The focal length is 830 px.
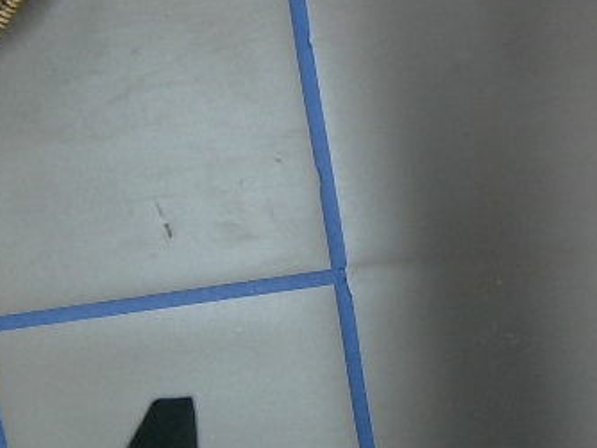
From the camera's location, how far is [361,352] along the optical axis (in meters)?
0.521

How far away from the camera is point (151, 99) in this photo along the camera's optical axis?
1.610 ft

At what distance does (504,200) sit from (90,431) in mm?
299

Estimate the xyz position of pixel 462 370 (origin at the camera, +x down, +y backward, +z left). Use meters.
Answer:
(0.091, -0.519, -0.102)

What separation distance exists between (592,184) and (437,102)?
106mm

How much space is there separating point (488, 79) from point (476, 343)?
164 millimetres

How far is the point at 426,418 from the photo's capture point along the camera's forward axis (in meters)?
0.530

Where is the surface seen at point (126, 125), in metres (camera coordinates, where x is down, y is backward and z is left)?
(-0.058, -0.496, 0.102)

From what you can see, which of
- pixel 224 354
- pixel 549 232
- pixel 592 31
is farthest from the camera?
pixel 224 354

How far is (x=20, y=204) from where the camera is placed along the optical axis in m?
0.514

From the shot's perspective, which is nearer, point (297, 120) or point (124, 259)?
point (297, 120)

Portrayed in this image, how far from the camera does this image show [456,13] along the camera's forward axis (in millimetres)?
463

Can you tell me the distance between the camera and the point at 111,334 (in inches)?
20.95

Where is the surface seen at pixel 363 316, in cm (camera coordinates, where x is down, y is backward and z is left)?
(5.7, -51.5, -4.0)

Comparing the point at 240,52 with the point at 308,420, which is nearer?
the point at 240,52

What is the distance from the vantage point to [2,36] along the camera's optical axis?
48.8 cm

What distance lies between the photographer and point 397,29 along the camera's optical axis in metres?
0.468

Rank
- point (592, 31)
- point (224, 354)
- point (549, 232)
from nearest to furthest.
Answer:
point (592, 31)
point (549, 232)
point (224, 354)

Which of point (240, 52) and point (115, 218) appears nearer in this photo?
point (240, 52)

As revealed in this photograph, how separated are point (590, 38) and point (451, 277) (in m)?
0.164

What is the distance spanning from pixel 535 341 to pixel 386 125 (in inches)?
6.44

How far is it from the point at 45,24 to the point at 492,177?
0.905ft

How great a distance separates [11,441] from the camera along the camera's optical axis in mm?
557
